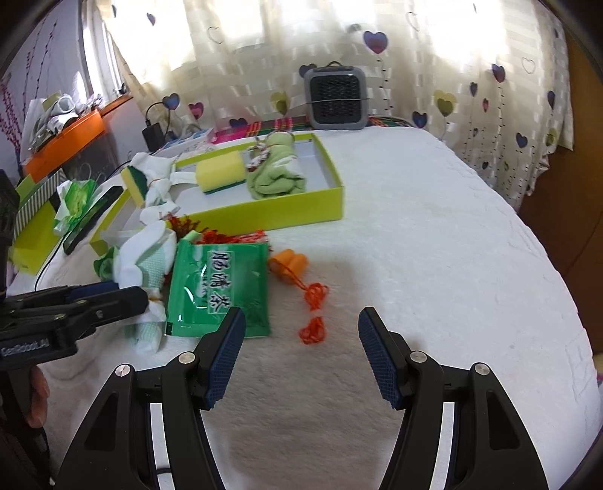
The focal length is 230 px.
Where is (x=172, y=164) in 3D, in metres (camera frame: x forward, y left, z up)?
(0.251, 0.165, 0.113)

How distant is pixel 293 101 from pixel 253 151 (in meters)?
0.318

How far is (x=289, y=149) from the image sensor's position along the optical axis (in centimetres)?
22.1

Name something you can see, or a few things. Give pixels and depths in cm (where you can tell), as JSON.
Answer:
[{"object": "green tea packet", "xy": [219, 287], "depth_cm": 14.5}, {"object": "orange knotted cord", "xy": [315, 313]}]

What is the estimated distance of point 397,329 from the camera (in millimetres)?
128

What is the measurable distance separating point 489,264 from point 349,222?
0.440 feet

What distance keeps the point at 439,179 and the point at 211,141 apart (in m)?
0.467

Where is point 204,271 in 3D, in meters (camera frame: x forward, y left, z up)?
(0.147, 0.065, -0.013)

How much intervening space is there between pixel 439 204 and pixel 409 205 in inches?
1.49

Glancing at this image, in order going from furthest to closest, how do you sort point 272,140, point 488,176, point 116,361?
point 488,176
point 272,140
point 116,361

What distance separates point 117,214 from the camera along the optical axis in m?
0.231

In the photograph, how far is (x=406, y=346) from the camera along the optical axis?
0.259 feet

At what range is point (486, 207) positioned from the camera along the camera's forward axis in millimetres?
199

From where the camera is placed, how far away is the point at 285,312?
0.147m

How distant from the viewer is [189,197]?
258mm

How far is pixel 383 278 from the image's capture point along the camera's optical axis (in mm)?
156

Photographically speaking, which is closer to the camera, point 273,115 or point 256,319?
point 256,319

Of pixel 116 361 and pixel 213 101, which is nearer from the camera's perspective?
pixel 116 361
